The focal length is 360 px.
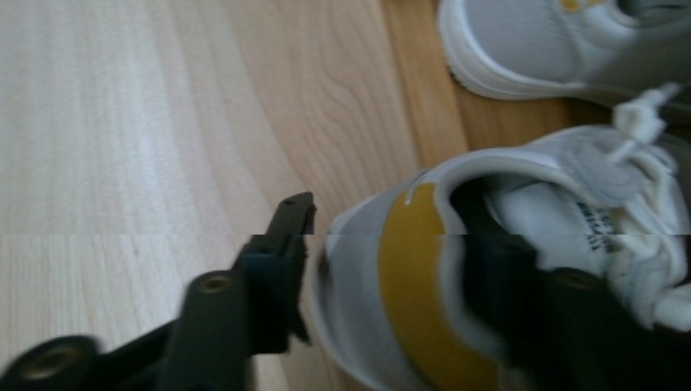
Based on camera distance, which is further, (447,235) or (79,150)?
(79,150)

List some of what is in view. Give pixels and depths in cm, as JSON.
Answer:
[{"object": "shoe", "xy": [414, 282], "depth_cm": 7.7}]

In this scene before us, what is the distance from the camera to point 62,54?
0.460 feet

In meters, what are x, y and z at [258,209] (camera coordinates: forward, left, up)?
(0.144, 0.035, -0.006)

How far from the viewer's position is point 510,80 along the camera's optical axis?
0.147m

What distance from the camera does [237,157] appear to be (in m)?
0.145

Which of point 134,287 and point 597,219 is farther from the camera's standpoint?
point 134,287

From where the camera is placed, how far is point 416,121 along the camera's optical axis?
0.154 meters

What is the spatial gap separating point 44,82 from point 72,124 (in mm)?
20

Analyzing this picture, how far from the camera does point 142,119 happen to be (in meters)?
0.142

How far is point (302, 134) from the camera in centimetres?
15.1

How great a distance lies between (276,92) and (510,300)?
12.2 centimetres

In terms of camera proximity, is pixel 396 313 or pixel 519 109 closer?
pixel 396 313

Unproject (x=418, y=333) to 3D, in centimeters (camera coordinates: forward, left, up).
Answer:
(7.6, -1.6, -3.0)

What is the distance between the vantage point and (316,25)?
0.159m

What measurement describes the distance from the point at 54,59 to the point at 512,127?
0.646 feet

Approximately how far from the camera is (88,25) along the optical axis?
143mm
